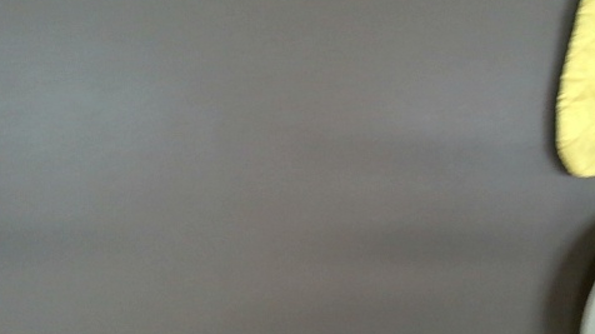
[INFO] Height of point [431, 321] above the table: 0.0 inches
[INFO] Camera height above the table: 18.5 inches
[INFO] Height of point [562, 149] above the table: 0.6 inches
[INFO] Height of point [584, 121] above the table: 0.7 inches
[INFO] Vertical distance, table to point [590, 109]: 0.7 inches
